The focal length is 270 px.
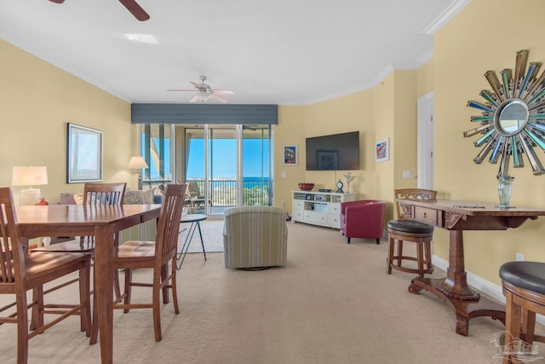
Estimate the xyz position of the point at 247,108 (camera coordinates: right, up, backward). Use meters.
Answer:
(-0.62, 1.82, -6.73)

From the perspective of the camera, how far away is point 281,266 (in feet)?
10.7

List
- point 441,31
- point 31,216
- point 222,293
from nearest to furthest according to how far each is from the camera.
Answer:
point 31,216 < point 222,293 < point 441,31

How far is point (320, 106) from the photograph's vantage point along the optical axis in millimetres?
6422

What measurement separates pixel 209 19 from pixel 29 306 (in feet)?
10.2

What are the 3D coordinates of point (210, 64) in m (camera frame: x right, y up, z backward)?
(-1.01, 1.93, -4.45)

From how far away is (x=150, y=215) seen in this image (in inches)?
76.4

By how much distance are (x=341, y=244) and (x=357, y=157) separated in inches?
79.0

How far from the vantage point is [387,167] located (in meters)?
4.76

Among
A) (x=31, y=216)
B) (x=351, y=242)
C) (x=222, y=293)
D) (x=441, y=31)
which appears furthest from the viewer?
(x=351, y=242)

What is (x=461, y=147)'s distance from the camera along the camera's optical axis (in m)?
2.81

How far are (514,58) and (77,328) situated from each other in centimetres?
398

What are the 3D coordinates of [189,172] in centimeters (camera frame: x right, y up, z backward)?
(-216, 24, -704)

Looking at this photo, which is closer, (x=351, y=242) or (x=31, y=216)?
(x=31, y=216)

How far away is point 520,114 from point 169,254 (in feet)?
9.71

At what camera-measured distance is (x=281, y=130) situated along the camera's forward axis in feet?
22.3

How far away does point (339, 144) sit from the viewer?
5.83 m

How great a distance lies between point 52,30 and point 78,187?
257 cm

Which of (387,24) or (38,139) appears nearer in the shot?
(387,24)

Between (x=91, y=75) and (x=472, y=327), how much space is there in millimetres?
6361

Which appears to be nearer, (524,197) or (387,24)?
(524,197)

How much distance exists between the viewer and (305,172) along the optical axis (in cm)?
677

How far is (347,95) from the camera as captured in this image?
584cm
